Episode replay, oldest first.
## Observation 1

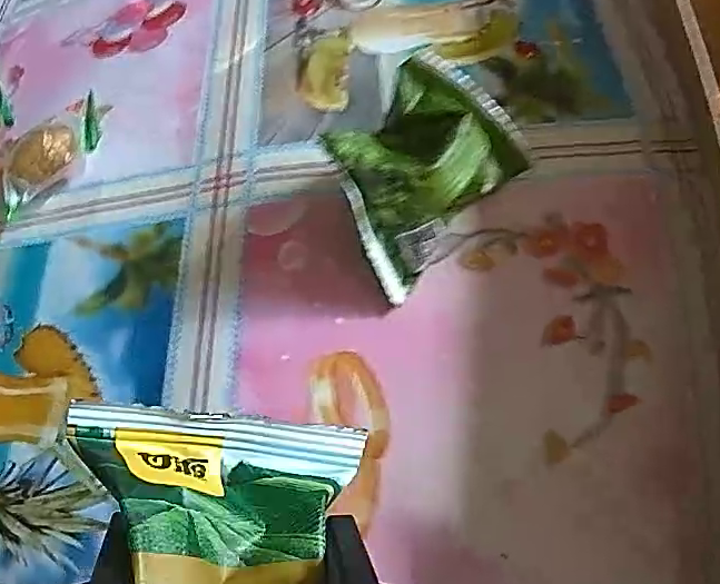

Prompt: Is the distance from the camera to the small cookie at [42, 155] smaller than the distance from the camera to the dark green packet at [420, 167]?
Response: No

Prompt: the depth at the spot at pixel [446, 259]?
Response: 198 millimeters

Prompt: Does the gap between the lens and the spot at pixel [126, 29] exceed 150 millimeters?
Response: Yes

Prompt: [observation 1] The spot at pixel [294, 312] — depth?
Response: 199 millimeters

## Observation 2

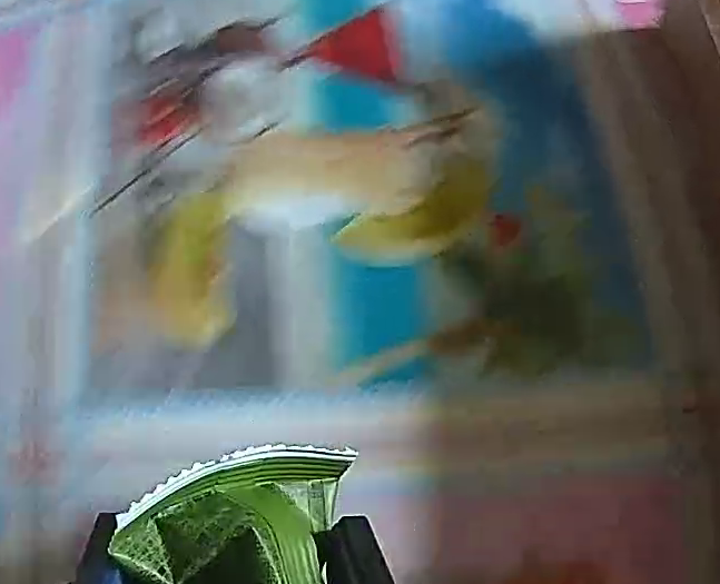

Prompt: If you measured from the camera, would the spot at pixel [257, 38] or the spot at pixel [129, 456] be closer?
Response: The spot at pixel [129, 456]

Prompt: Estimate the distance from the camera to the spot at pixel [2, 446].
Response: 135 millimeters

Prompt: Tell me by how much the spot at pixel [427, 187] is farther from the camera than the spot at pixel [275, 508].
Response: 58 millimeters

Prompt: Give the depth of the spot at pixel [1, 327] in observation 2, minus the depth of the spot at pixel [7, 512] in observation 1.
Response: -41 millimeters

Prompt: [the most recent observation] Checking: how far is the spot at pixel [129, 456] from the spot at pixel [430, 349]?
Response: 68 millimeters

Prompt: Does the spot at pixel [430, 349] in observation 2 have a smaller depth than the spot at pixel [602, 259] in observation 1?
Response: Yes

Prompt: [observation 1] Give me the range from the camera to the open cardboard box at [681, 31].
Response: 187 millimeters

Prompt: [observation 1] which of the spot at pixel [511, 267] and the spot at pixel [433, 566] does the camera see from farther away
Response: The spot at pixel [511, 267]

